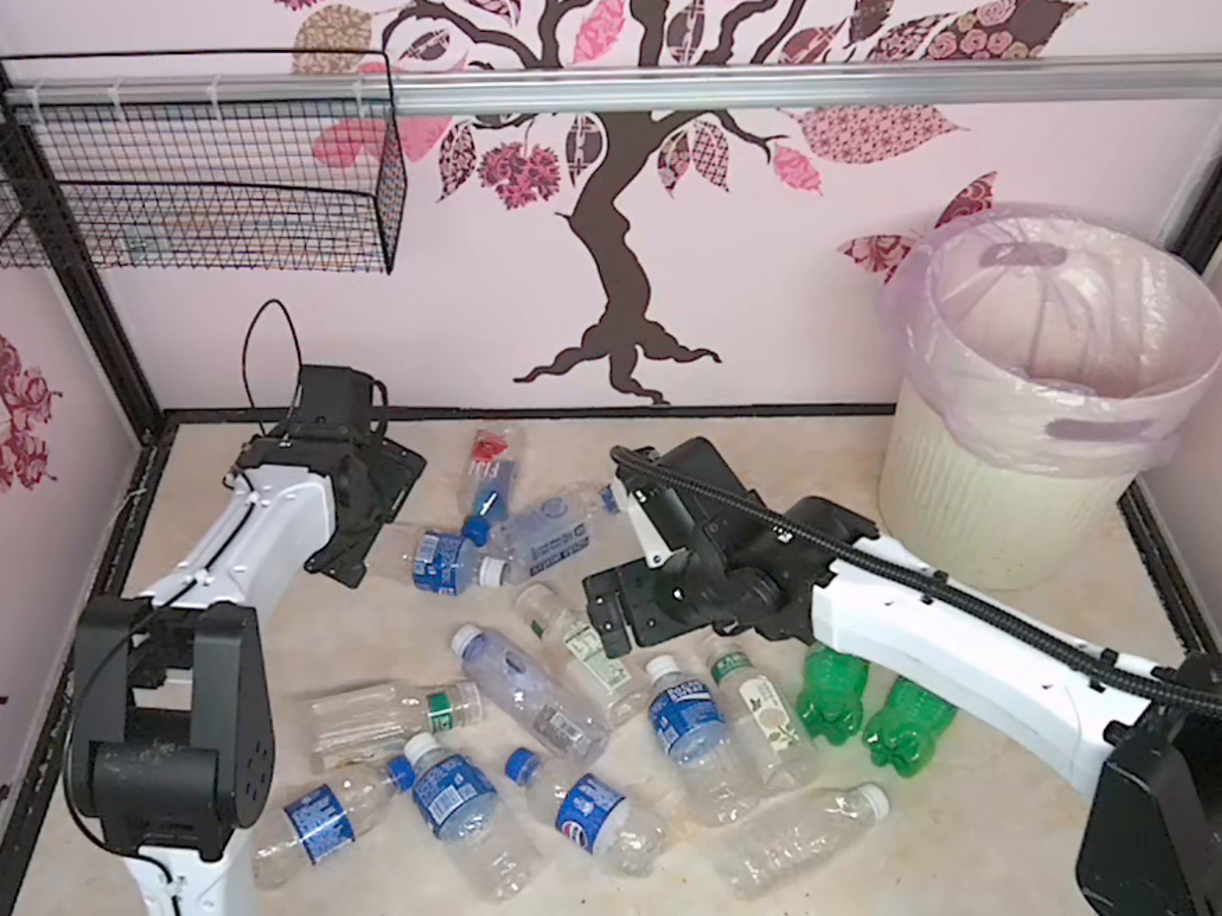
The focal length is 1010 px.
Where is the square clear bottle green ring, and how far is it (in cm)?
(359, 723), 95.1 cm
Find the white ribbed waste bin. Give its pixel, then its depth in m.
(969, 512), 0.993 m
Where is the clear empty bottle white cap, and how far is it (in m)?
(752, 855), 0.881 m
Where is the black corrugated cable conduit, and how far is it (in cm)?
(853, 565), 58.7 cm
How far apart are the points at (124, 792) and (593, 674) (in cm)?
47.4
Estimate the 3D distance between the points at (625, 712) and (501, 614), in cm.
17.4
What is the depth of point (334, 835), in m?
0.855
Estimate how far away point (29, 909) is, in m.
0.859
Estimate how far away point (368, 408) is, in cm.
83.3
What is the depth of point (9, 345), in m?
0.985
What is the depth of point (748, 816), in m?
0.898
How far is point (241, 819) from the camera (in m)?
0.552
